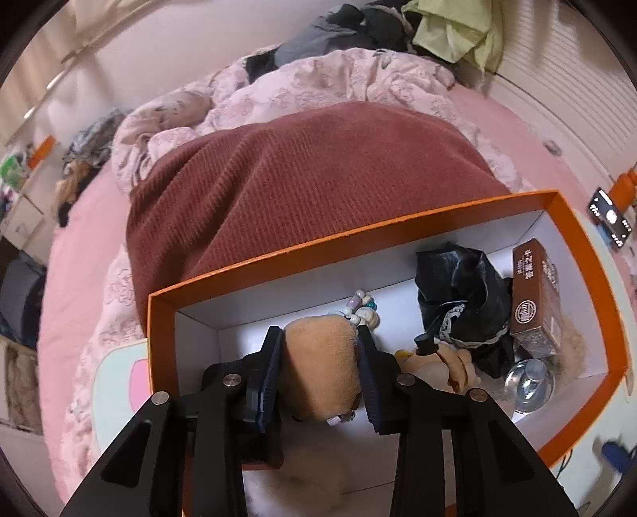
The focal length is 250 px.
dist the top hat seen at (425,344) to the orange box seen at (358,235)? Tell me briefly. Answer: I'd say 0.060m.
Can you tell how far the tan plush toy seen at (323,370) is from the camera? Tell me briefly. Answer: The depth is 0.102m.
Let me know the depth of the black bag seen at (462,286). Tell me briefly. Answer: 0.099m, roughly.
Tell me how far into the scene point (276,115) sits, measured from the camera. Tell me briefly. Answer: Point (276,115) sits about 0.317m away.
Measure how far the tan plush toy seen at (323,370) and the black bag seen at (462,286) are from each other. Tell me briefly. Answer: Around 0.074m, point to point.
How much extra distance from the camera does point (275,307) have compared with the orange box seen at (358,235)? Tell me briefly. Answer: Depth difference is 0.038m.
